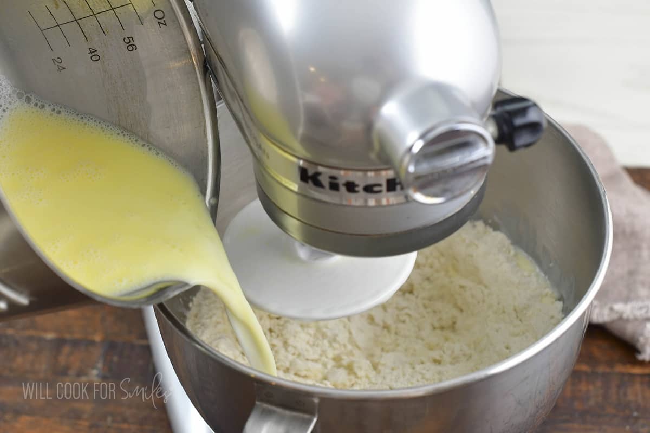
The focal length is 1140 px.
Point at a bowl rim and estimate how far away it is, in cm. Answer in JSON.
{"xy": [450, 381], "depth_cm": 54.0}
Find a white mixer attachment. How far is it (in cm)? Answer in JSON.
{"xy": [305, 272], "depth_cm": 64.4}
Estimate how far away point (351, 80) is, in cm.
49.1
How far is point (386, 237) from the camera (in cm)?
53.7
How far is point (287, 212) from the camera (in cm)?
55.0
